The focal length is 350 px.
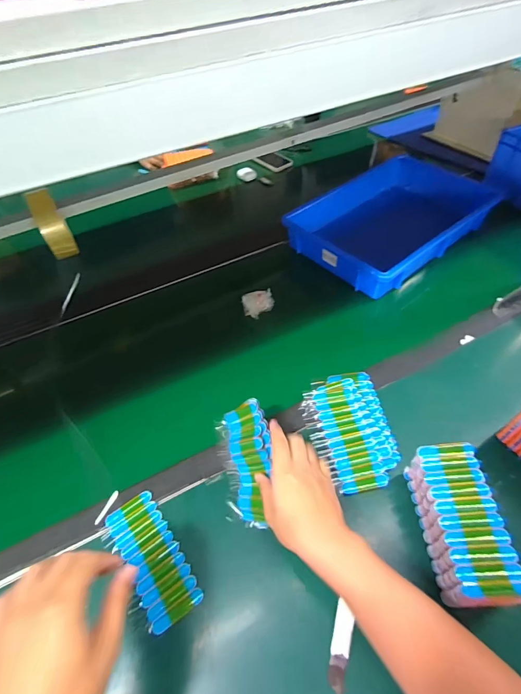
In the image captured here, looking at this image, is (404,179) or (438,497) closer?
(438,497)

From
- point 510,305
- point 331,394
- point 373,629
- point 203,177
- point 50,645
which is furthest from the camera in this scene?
point 203,177

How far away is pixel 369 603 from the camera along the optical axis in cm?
33.6

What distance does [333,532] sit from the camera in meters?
0.37

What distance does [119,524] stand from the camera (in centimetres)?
46.2

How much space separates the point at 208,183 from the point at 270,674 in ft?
3.85

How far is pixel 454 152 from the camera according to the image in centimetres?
117.2

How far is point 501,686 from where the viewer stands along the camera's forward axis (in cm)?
30.0

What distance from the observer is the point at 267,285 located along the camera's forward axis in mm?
1041

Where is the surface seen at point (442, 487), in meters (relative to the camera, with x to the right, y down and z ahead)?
(0.210, 0.162, 0.406)

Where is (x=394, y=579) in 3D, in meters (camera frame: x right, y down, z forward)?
(0.131, 0.228, 0.345)

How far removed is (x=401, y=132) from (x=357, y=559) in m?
1.36

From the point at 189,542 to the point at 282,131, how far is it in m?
1.34

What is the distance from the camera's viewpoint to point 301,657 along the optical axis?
38.2cm

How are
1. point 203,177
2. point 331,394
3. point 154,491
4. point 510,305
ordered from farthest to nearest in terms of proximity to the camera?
point 203,177 > point 510,305 > point 331,394 > point 154,491

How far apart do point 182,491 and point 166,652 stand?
0.19 m

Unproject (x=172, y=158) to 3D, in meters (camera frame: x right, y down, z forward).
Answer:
(-0.283, -0.606, 1.106)

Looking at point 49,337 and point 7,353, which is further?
point 7,353

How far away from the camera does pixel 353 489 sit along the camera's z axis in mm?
467

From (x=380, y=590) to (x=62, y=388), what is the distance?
841 mm

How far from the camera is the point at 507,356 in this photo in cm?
60.2

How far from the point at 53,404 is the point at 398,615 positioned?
86.8 centimetres
